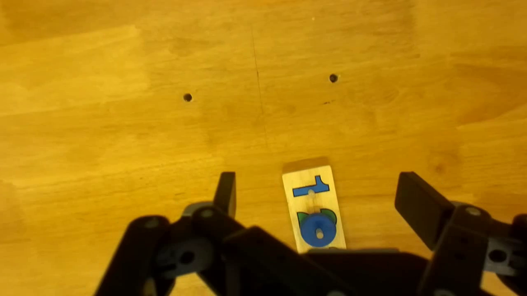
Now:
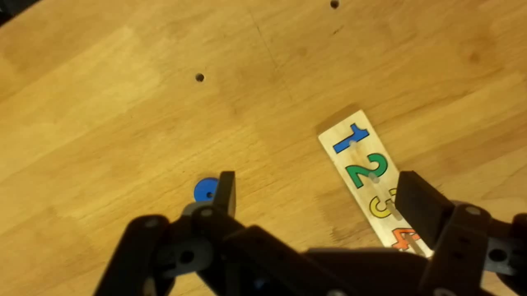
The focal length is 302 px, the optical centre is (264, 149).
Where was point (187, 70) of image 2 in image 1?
[178, 86]
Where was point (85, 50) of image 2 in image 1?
[85, 31]
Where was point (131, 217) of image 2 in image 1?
[73, 205]
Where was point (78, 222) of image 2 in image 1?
[17, 192]
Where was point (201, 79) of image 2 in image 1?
[188, 99]
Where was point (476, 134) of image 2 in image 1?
hidden
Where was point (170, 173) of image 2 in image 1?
[127, 176]
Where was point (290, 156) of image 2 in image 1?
[248, 199]
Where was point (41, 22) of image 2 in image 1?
out of view
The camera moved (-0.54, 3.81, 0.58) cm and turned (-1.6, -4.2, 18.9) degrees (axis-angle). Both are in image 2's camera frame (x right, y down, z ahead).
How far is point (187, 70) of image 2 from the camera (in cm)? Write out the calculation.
Match in image 1: (178, 86)
Lens distortion: small
Without the rotation = (178, 86) rotated by (1.6, 4.2, -18.9) degrees = (184, 106)
Shift in y = 106 - 70 = 36 px
Pixels from centre = 106 - 149 = -43 px
Depth = (focal length × move down - pixels from centre × move ahead) / shift = (302 × 3.81 - (-43) × 0.58) / 36 = (1150.62 - (-24.94)) / 36 = 1175.56 / 36 = 32.7 cm
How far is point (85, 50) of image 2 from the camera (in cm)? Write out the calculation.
Match in image 1: (85, 31)
Lens distortion: small
Without the rotation = (85, 31) rotated by (1.6, 4.2, -18.9) degrees = (84, 86)
Shift in y = 86 - 50 = 36 px
Pixels from centre = 86 - 149 = -63 px
Depth = (focal length × move down - pixels from centre × move ahead) / shift = (302 × 3.81 - (-63) × 0.58) / 36 = (1150.62 - (-36.54)) / 36 = 1187.16 / 36 = 33.0 cm
